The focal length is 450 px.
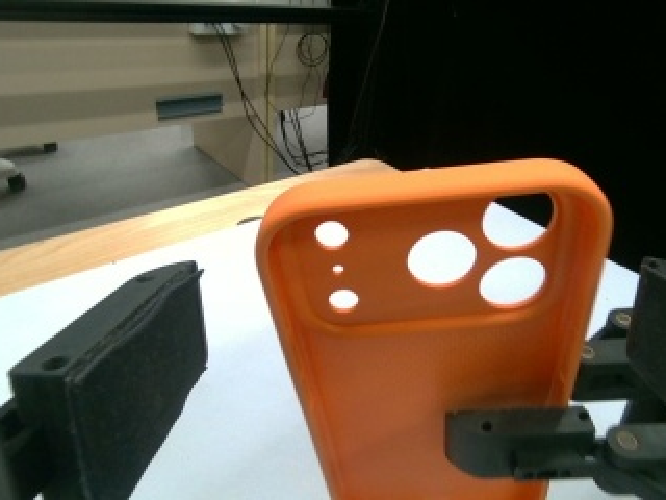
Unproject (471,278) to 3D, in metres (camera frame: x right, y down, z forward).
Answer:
(0.034, 0.007, 0.108)

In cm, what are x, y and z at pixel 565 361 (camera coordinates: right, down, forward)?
(6.2, 3.0, 11.6)

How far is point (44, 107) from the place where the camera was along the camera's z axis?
1241 mm

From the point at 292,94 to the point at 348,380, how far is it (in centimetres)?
169.8

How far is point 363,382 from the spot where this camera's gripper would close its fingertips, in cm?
3.7

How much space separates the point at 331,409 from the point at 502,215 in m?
0.436

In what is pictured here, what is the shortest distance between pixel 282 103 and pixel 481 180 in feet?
5.593

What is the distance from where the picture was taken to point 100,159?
6.372ft

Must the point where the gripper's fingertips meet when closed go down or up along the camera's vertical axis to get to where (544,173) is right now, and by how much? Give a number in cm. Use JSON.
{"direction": "up", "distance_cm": 2.1}

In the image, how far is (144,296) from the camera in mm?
78

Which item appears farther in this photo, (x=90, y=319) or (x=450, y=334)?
(x=450, y=334)

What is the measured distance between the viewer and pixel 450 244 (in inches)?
17.83

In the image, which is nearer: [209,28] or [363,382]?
[363,382]

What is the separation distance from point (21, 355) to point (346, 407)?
261 mm

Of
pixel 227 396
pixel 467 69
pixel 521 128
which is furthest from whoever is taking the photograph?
pixel 467 69

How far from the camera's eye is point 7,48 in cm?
113.0

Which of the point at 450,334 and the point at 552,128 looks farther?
the point at 552,128

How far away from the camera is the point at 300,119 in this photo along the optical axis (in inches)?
70.87

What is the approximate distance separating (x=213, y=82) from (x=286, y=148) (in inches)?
16.29

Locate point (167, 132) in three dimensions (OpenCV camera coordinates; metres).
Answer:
(-0.794, -0.570, 2.241)

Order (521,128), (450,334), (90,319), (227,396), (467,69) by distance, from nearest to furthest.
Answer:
(90,319) → (450,334) → (227,396) → (521,128) → (467,69)

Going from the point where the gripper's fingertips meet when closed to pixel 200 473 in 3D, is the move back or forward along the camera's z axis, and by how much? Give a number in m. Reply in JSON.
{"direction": "forward", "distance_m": 0.132}

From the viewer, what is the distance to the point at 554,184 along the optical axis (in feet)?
0.277

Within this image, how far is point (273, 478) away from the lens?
244 mm

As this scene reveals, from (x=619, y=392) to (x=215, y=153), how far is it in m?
2.068

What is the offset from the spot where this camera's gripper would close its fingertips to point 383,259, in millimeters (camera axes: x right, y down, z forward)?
(-7, -4, -6)

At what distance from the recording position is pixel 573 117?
1142 mm
